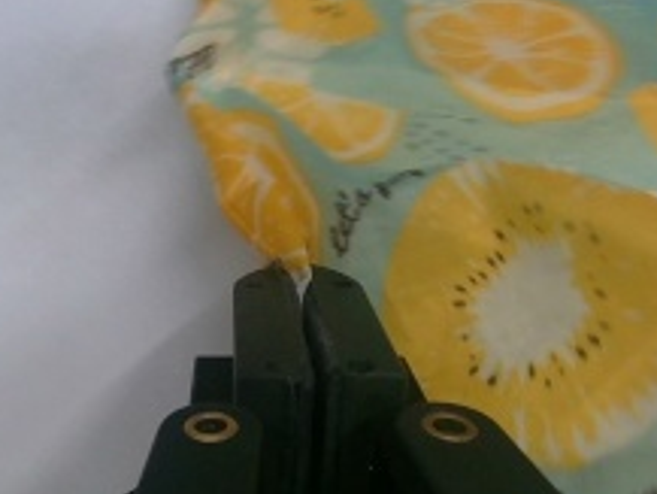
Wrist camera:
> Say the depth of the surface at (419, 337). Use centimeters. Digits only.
12.3
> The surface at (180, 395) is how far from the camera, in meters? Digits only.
0.128
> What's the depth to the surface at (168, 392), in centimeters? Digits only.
12.8
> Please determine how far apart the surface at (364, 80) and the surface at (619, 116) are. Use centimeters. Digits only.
6.1
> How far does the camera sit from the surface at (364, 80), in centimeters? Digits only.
17.2
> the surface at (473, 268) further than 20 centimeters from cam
No
